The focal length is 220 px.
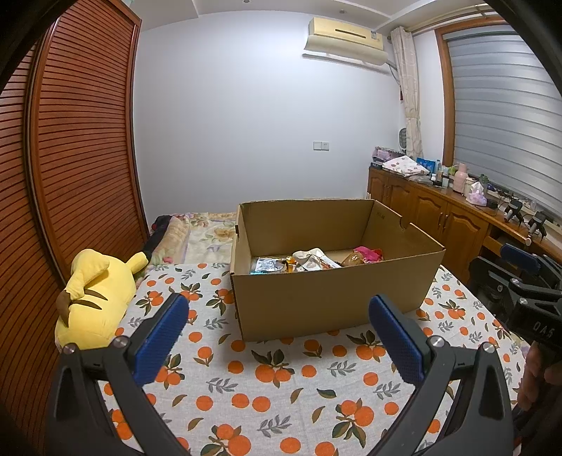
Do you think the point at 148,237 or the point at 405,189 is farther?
the point at 405,189

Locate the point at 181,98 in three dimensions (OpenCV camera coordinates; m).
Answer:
(-0.932, -1.278, 1.599)

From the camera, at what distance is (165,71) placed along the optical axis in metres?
1.43

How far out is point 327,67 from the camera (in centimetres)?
167.4

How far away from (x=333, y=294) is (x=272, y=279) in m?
0.08

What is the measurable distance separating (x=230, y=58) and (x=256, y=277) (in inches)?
85.58

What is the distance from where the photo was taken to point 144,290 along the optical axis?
0.35 meters

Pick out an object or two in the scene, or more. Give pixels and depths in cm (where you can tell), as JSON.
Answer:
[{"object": "yellow plush toy", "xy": [95, 291]}, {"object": "snacks", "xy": [309, 261], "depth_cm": 39.9}, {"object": "slatted wardrobe door", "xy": [70, 168]}, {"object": "orange-print cloth", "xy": [267, 389], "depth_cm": 20.4}, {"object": "cardboard box", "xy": [330, 298], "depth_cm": 24.7}]

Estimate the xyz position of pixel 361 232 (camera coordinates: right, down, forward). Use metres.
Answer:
(0.194, -0.001, 0.484)

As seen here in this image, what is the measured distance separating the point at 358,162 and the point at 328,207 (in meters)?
2.01

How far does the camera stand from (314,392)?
199 mm

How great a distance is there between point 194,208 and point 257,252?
6.108 ft

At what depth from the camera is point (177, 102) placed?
161.3 centimetres

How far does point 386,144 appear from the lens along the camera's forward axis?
82.84 inches

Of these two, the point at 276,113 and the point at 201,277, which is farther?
the point at 276,113

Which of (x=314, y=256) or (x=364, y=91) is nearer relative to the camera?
(x=314, y=256)

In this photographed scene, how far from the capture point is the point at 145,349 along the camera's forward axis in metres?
0.06

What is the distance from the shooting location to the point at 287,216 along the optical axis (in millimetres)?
444
